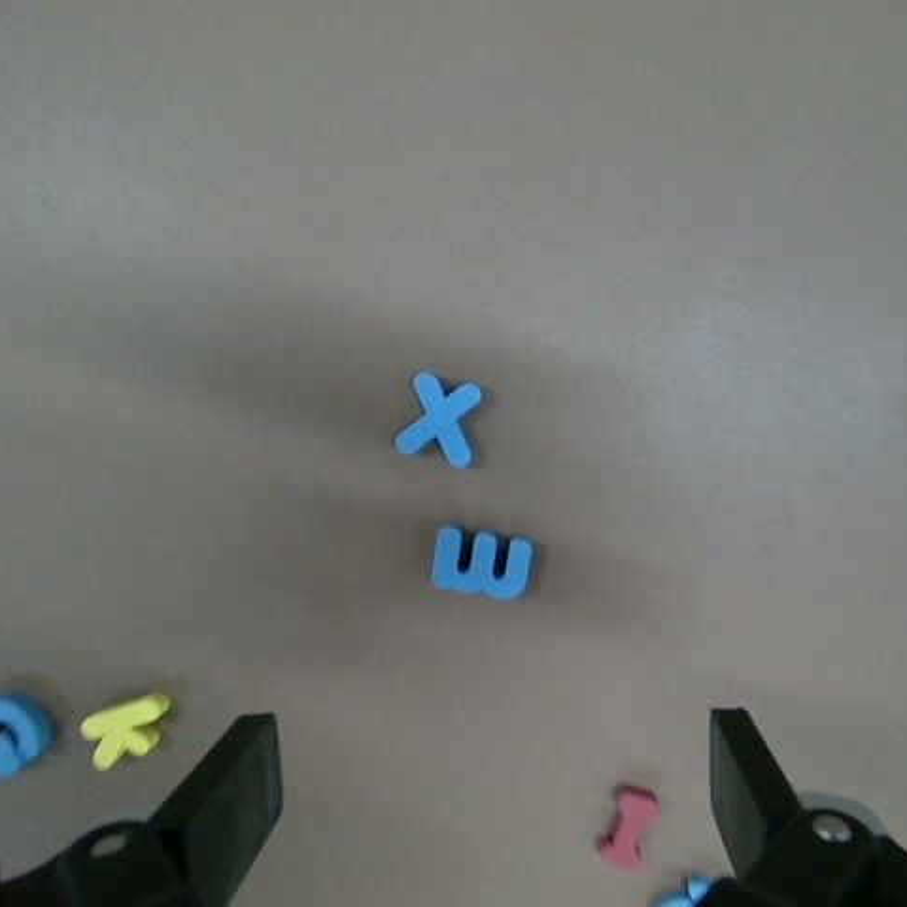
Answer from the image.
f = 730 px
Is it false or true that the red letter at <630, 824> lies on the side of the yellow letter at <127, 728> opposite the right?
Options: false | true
false
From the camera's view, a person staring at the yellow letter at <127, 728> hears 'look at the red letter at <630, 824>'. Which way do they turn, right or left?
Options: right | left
right
